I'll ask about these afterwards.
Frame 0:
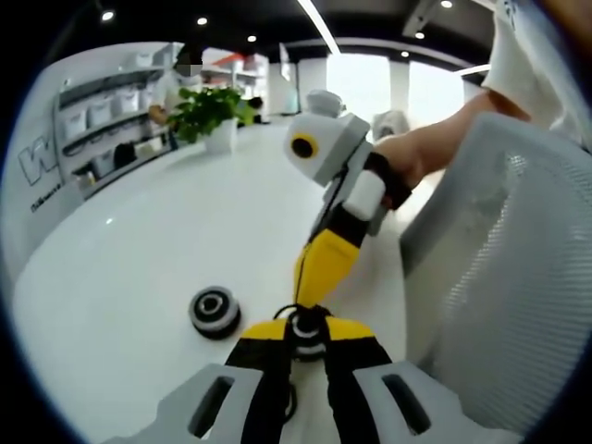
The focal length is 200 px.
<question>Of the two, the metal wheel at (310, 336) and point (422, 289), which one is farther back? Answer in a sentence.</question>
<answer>Point (422, 289) is further away.</answer>
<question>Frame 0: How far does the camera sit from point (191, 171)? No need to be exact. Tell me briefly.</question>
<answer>Somewhere near 0.52 meters.</answer>
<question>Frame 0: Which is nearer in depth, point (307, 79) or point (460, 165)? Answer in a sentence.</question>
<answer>It's point (460, 165).</answer>
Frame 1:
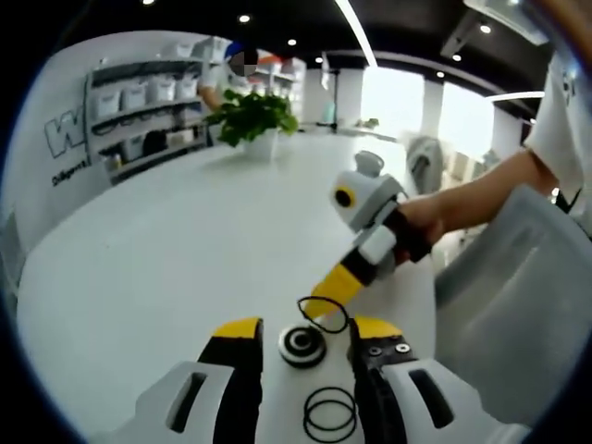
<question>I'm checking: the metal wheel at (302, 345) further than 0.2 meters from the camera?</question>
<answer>no</answer>
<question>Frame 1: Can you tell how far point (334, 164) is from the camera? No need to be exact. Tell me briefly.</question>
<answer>Approximately 0.72 meters.</answer>
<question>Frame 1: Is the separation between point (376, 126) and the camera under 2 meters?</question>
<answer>no</answer>
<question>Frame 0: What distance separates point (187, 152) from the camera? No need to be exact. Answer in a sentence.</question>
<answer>That's 0.88 meters.</answer>
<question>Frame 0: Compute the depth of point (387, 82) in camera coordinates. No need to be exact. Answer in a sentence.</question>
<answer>Its depth is about 3.49 meters.</answer>
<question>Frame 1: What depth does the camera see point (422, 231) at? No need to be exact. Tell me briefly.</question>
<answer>Roughly 0.20 meters.</answer>
